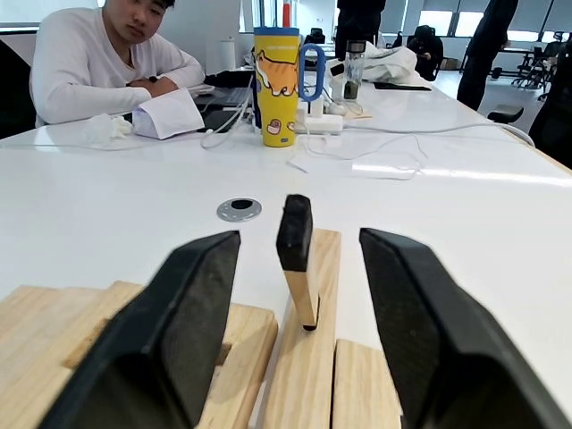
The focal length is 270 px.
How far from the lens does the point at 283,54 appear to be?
1.551 ft

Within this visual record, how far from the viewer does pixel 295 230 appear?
0.105 m

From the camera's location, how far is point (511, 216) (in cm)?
34.7

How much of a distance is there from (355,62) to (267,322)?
99.9 cm

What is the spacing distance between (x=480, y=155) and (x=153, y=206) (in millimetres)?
592

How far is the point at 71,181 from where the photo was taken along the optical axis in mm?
426

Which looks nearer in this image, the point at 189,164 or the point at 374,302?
the point at 374,302

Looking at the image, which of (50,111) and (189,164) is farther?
(50,111)

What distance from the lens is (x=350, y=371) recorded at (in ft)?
0.527

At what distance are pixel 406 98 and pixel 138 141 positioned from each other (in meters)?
0.932

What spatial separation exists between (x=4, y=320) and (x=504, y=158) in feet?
2.357

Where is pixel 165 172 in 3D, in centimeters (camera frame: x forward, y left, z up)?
(45.8, 21.1, 9.1)

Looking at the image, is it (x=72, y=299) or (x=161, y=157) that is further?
(x=161, y=157)

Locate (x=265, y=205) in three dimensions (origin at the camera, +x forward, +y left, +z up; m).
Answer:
(0.371, 0.034, 0.030)

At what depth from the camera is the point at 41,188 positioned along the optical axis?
408 millimetres

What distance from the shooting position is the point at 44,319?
193mm

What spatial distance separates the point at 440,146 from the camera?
1.880 feet

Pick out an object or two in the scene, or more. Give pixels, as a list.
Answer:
- short black-tipped stick [297, 259]
